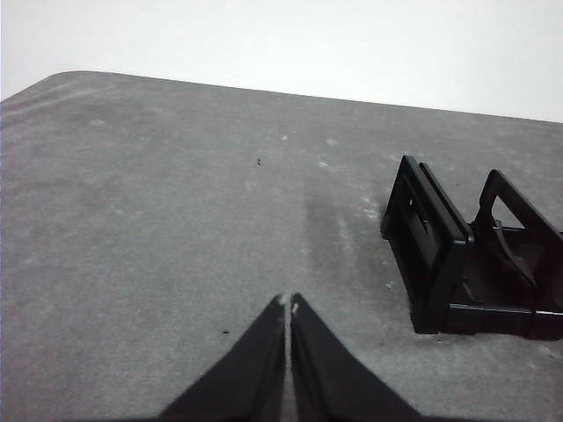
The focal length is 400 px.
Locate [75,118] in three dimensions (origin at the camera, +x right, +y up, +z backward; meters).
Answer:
(-0.269, 0.118, -0.508)

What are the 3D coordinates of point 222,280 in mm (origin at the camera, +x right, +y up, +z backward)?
(-48, -51, -292)

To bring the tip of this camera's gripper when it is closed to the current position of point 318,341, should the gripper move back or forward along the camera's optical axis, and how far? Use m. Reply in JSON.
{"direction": "back", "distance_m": 0.032}

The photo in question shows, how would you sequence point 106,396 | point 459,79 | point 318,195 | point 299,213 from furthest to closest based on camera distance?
point 459,79 > point 318,195 > point 299,213 > point 106,396

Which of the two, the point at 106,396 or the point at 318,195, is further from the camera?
the point at 318,195

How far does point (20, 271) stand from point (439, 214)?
0.936 ft

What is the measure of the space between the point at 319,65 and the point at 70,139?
39.9cm

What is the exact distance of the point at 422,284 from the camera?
0.915 ft

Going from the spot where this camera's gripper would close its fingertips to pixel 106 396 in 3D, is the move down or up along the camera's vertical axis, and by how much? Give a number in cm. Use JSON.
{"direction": "down", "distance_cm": 6.8}

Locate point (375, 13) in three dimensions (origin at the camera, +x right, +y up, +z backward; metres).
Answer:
(0.134, 0.307, -0.622)

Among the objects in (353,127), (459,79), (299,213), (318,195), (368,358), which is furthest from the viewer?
(459,79)

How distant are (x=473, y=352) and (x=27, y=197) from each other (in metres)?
0.376

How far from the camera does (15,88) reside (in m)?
0.692

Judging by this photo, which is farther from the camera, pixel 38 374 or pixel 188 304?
pixel 188 304

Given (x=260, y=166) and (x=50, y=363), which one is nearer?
(x=50, y=363)

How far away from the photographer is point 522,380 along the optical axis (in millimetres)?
247

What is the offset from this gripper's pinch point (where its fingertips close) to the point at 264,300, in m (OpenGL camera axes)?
(-0.018, -0.033, -0.157)

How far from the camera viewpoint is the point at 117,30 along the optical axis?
642 mm

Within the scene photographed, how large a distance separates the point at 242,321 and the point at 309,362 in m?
0.186

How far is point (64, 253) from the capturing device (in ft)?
0.980

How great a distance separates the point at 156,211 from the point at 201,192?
0.050 meters

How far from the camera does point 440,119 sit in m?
0.664

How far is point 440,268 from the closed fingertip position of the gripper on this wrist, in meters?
0.153

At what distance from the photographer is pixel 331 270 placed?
315 millimetres

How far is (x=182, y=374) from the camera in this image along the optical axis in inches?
8.89

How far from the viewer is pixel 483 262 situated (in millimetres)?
338

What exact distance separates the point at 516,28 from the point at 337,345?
713mm
